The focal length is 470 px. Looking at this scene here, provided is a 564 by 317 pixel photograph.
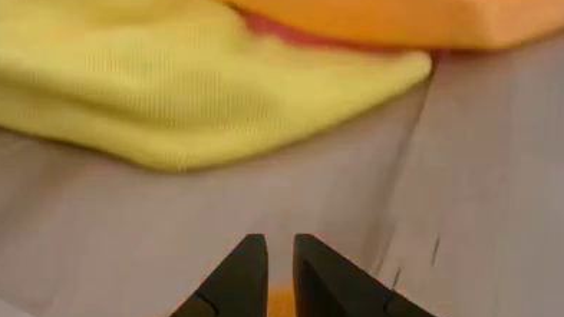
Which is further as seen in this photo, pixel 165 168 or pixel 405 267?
pixel 165 168

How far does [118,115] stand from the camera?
195 millimetres

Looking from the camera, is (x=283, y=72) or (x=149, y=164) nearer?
(x=149, y=164)

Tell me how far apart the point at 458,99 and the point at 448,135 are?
0.032 m

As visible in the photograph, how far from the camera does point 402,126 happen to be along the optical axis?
0.757ft

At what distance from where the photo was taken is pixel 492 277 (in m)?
0.173

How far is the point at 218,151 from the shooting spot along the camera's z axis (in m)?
0.197

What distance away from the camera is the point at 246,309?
68 mm

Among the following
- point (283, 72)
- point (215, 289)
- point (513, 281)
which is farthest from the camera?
point (283, 72)

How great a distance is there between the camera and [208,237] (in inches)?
6.91

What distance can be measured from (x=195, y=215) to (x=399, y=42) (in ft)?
0.478

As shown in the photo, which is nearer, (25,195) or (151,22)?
(25,195)

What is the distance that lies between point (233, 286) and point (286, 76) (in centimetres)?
15.2

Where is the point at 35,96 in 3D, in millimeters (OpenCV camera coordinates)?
(-107, -27, 193)

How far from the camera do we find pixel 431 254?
0.583 feet

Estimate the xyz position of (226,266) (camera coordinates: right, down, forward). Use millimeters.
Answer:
(-10, 20, 85)

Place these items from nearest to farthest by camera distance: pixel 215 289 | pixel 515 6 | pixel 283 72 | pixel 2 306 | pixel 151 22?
pixel 215 289 → pixel 2 306 → pixel 283 72 → pixel 151 22 → pixel 515 6

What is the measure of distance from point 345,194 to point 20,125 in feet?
0.483

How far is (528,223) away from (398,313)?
14.7 cm

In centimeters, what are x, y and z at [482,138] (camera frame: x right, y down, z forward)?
(9.4, -0.9, 22.8)

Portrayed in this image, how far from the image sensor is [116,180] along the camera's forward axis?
0.193 meters

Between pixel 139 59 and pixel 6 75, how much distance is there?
5.5cm

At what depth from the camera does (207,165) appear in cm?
19.9
